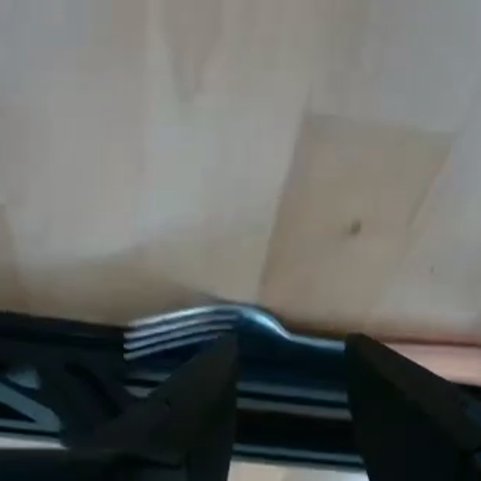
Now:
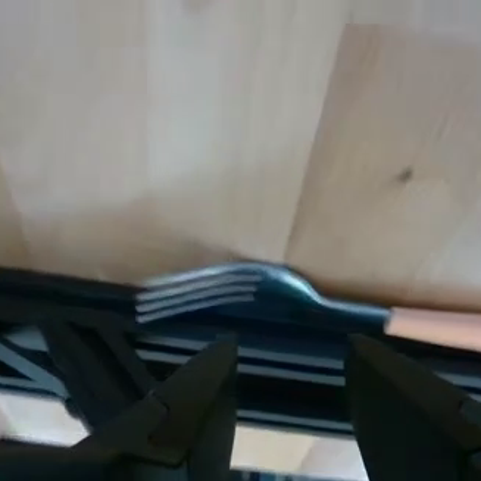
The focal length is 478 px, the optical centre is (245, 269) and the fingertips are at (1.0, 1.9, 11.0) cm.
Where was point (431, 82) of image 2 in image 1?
[369, 157]
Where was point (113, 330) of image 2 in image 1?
[103, 367]
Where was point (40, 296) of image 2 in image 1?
[34, 337]
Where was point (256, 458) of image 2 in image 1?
out of view
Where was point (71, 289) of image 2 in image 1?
[63, 330]
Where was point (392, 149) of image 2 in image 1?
[341, 208]
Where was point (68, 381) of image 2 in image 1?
[61, 414]
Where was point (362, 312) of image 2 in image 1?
[325, 346]
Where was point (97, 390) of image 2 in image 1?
[90, 422]
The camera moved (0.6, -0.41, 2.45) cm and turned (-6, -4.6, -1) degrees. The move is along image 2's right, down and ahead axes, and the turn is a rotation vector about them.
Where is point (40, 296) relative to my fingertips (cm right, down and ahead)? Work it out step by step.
Match in image 1: (34, 337)
Lens distortion: small
With the camera's turn undone = (34, 337) rotated by (6, 4.6, 1) degrees = (79, 282)
Shift in x = 79 − 40 = 39 px
Pixels from centre = 79 − 245 = -166 px
Depth = (focal length × move right − pixels from centre × move ahead) / shift = (478 × 0.6 − (-166) × 2.45) / 39 = (286.8 − (-406.7)) / 39 = 693.5 / 39 = 17.8 cm
Right of the camera = (x − centre x) × depth / focal length = (40 − 245) × 17.8 / 478 = -7.6 cm
Down from the camera = (y − centre y) × depth / focal length = (296 − 269) × 17.8 / 478 = 1.0 cm
Offset = (right, down, depth) − fingertips = (-7.6, 1.0, 17.8) − (1.0, 1.9, 11.0) = (-8.6, -0.9, 6.8) cm
Is that point where the fingertips would close? no
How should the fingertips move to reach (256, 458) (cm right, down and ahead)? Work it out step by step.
Match in image 1: out of view, so can't triangulate
Estimated depth ≈ 29.1 cm
Right of the camera = (x − centre x) × depth / focal length = (256 − 245) × 29.1 / 478 = 0.7 cm
Down from the camera = (y − centre y) × depth / focal length = (458 − 269) × 29.1 / 478 = 11.5 cm
Offset = (right, down, depth) − fingertips = (0.7, 11.5, 29.1) − (1.0, 1.9, 11.0) = (-0.3, 9.6, 18.1) cm
Is that point where the fingertips would close? no
